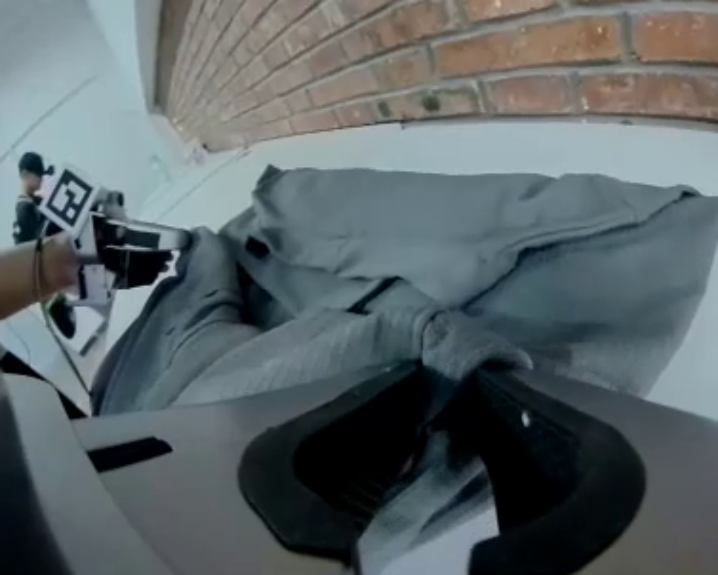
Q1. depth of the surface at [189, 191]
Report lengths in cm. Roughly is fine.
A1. 113 centimeters, roughly.

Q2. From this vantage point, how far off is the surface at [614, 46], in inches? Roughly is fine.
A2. Depth: 5 inches.

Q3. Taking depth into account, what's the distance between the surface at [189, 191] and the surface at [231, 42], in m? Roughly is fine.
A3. About 0.65 meters apart.

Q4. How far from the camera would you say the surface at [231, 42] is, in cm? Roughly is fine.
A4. Estimated at 63 centimeters.

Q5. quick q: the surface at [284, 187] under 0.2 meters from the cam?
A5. No

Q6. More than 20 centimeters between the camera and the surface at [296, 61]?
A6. Yes

